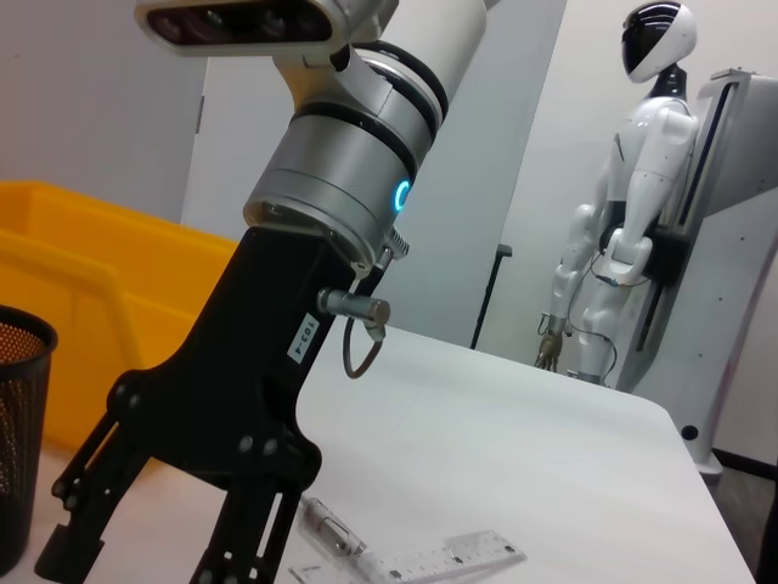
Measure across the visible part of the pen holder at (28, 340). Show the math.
Actual size ≈ 10.3 cm
Opposite edges: (28, 314), (28, 535)
Size in the image = 535 - 314 = 221 px
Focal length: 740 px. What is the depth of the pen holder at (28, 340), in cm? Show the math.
Distance = focal length · actual size / size in the image = 740 · 10.3 / 221 = 34.5 cm
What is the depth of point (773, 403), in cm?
257.5
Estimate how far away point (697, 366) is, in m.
1.97
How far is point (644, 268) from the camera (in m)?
1.92
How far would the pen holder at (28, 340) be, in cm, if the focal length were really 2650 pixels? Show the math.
Distance = focal length · actual size / size in the image = 2650 · 10.3 / 221 = 123.5 cm
